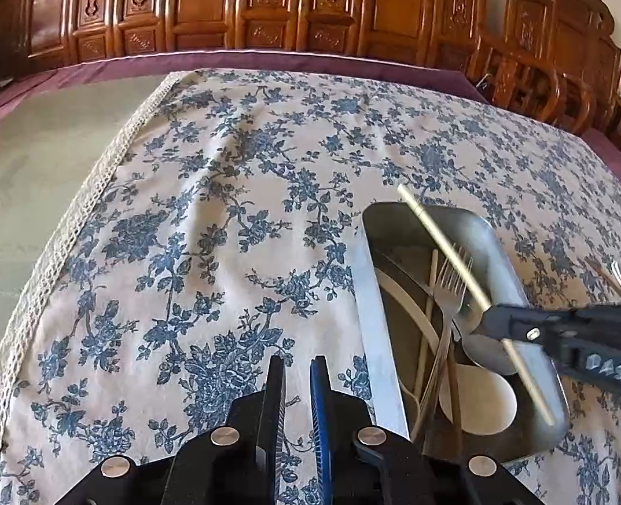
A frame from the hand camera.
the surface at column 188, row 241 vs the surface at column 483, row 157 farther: The surface at column 483, row 157.
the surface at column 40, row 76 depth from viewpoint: 1.009 meters.
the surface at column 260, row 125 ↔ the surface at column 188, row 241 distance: 0.238 meters.
